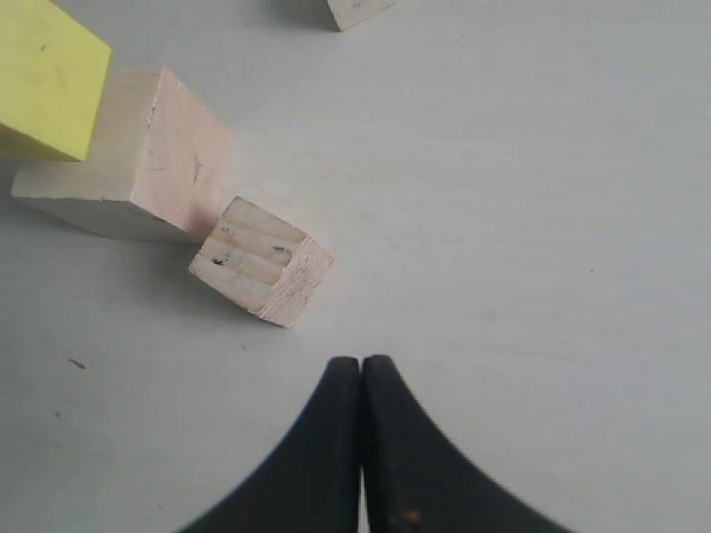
The gripper is over the large cube @ (133, 157) and must go to the grooved cube @ (261, 261). Which way across the image should it move, left or right?
Right
Suppose the image is cut in two down the middle and only the right piece is saved. Is the large cube @ (133, 157) in the saved piece?
No
If this photo were turned upside down, which would then appear lower in it: the large cube @ (133, 157) or the grooved cube @ (261, 261)?
The large cube
